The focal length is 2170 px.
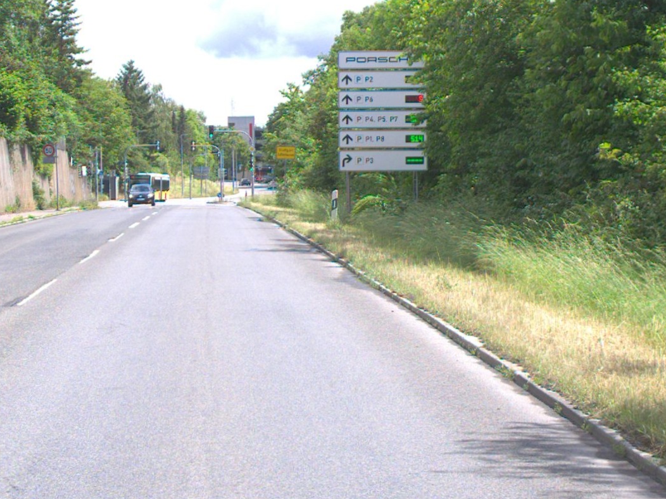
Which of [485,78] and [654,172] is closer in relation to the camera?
[654,172]

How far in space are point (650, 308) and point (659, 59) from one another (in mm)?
12155

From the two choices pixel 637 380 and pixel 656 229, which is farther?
pixel 656 229

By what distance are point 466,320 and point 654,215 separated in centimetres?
888

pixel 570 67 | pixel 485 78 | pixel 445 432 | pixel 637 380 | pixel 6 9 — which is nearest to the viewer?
pixel 445 432

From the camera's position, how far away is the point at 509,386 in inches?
620

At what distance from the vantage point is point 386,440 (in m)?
12.7

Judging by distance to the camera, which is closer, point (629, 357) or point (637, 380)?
point (637, 380)

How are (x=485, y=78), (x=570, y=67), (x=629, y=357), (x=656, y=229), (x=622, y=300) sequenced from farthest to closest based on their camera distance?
(x=485, y=78), (x=570, y=67), (x=656, y=229), (x=622, y=300), (x=629, y=357)

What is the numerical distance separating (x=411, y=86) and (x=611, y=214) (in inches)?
1228

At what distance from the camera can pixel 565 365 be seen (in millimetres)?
15837

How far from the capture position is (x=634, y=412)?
508 inches

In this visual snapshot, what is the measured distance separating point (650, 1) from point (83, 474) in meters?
23.1

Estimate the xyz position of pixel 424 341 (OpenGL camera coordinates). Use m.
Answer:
(0.82, -0.82, -19.59)

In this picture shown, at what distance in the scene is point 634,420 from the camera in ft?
41.6

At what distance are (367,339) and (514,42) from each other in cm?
2321

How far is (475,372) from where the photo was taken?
1689 centimetres

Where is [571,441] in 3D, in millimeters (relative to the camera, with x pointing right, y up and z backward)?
(1382, -1111, -12707)

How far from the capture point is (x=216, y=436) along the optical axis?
1260 cm

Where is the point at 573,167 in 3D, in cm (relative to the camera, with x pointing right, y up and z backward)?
(413, 141, -3752)

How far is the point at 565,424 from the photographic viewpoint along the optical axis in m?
13.5

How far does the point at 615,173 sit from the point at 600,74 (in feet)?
5.51

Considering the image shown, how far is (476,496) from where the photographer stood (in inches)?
414
